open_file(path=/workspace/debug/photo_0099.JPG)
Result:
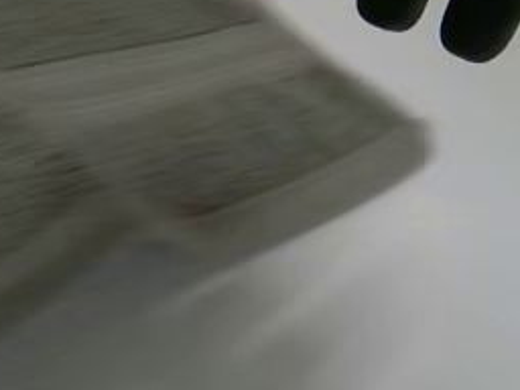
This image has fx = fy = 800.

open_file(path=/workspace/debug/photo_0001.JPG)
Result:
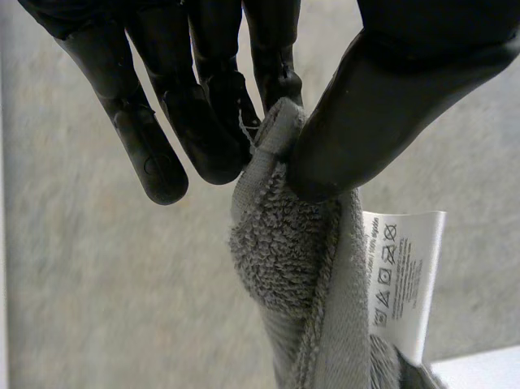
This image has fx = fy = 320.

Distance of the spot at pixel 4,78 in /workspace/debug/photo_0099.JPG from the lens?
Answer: Roughly 25.3 centimeters
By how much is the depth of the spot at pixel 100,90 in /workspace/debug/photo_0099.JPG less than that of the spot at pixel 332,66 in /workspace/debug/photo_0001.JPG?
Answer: 45.5 centimeters
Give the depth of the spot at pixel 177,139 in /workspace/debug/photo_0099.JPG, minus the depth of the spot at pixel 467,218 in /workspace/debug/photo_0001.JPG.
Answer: -48.6 centimeters
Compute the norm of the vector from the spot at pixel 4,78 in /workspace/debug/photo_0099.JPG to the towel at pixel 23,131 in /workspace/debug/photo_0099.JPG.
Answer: Roughly 2.5 centimeters
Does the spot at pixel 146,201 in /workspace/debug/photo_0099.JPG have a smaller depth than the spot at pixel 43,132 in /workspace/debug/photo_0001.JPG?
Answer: Yep
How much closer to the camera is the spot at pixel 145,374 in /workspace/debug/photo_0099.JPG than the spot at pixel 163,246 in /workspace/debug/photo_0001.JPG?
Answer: 41.8 centimeters
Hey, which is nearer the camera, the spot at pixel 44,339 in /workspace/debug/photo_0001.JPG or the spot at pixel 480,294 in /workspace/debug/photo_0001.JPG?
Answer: The spot at pixel 44,339 in /workspace/debug/photo_0001.JPG
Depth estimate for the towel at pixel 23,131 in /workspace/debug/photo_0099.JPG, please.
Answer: Roughly 23.9 centimeters
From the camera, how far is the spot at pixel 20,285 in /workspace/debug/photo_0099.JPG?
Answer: Roughly 20.2 centimeters
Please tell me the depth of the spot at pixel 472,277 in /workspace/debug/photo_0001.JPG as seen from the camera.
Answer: Roughly 75.8 centimeters
